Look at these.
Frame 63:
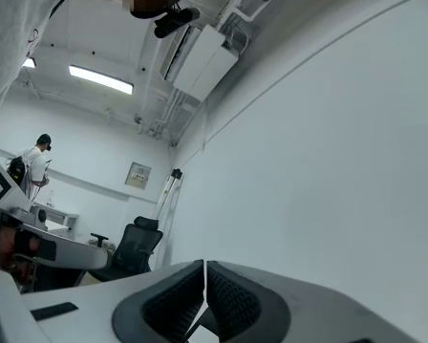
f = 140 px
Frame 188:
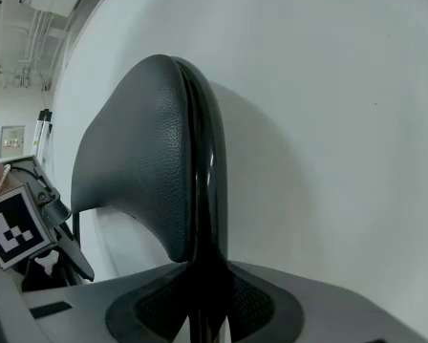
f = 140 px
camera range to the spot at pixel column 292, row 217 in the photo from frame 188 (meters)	0.13
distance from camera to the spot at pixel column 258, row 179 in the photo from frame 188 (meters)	0.15
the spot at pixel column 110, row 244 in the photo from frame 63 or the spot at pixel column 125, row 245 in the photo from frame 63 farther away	spot at pixel column 110, row 244 in the photo from frame 63
